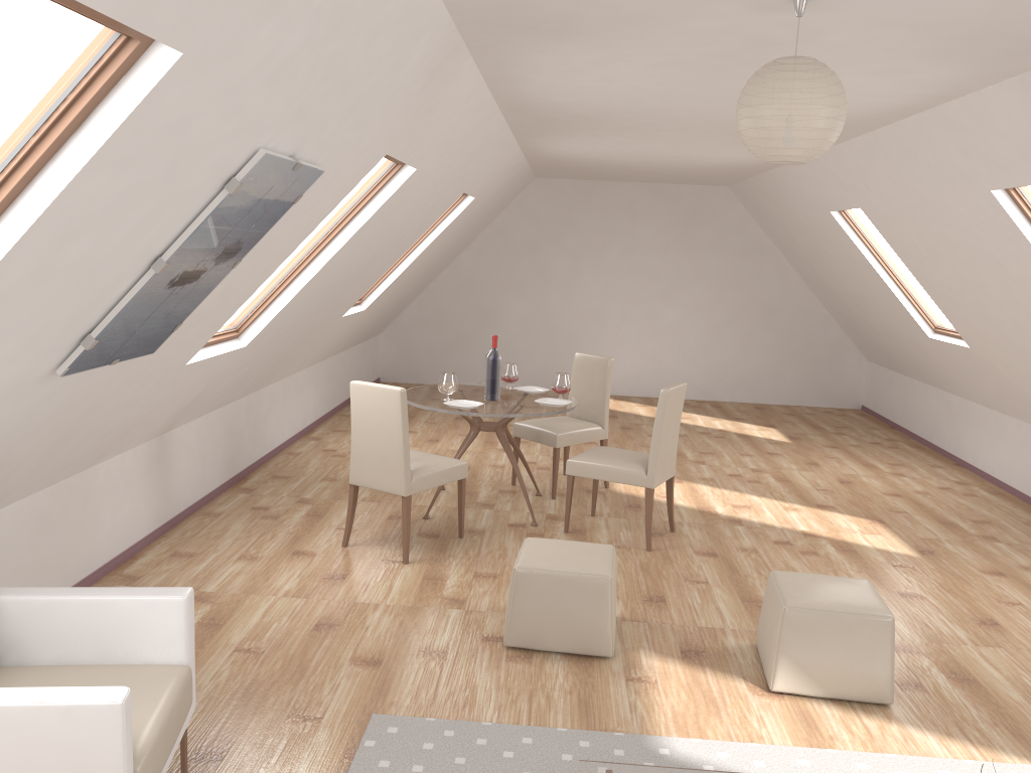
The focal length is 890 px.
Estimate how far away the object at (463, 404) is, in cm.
566.2
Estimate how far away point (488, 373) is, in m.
5.997
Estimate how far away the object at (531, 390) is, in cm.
635.2
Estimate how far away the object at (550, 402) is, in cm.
589.4
